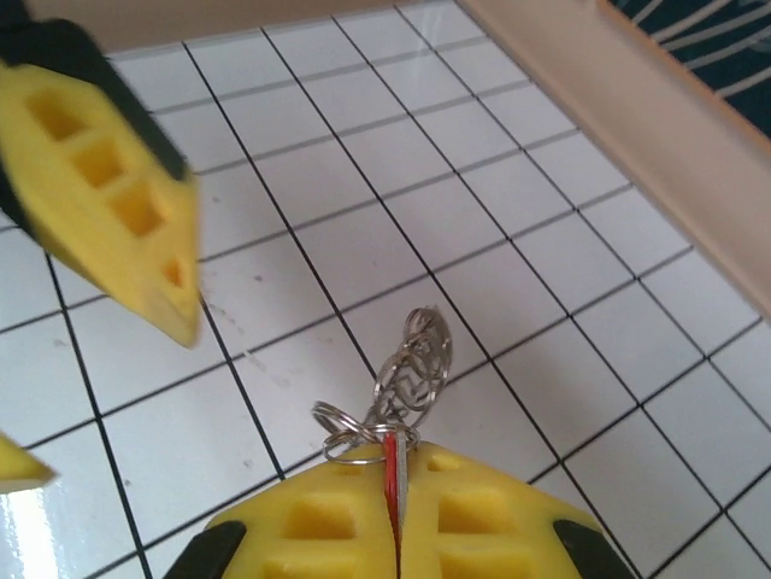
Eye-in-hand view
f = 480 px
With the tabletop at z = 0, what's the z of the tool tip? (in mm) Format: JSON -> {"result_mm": 280}
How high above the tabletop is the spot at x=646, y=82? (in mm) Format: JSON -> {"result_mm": 73}
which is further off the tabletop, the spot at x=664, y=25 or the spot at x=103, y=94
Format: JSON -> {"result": "spot at x=103, y=94"}
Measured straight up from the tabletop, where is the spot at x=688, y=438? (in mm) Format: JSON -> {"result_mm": 0}
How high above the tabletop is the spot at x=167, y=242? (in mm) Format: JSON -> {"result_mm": 285}
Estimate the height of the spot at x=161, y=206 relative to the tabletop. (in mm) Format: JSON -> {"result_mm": 286}
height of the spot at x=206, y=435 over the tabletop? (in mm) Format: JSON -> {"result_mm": 0}
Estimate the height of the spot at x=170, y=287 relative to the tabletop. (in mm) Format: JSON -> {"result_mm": 281}
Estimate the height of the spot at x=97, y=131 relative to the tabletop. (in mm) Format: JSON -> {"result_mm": 298}
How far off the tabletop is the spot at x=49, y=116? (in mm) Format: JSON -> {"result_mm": 299}
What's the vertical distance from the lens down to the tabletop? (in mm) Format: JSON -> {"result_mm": 376}
